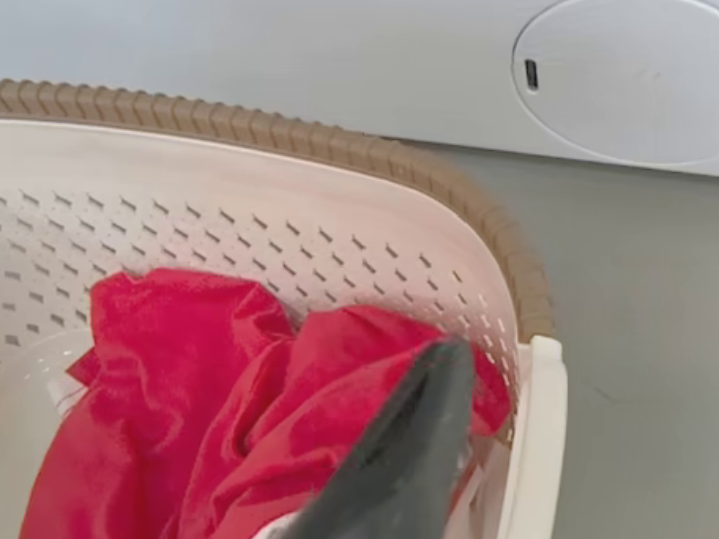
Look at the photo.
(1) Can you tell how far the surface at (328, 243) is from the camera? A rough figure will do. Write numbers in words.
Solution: Twenty-nine centimetres
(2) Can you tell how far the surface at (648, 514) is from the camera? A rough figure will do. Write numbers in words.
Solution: Thirty-three centimetres
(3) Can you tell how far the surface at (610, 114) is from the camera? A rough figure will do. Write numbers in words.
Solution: Twenty-seven centimetres
